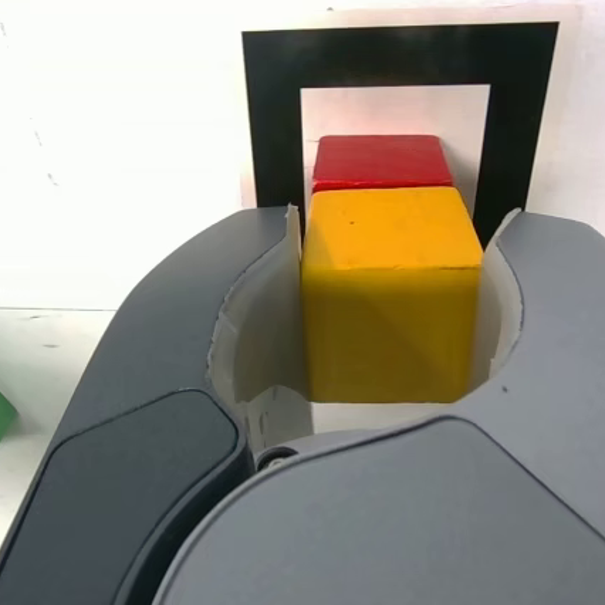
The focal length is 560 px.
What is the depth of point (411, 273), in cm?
11.3
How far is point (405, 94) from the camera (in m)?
0.182
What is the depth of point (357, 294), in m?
0.115
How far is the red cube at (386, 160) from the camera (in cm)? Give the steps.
True size ≈ 3.8 cm
Endpoints: (316, 164), (445, 158)
Size in the image = sqrt((445 - 316)^2 + (164 - 158)^2) = 129 px
Distance = focal length * true size / size in the image = 560 * 3.8 / 129 = 16.5 cm
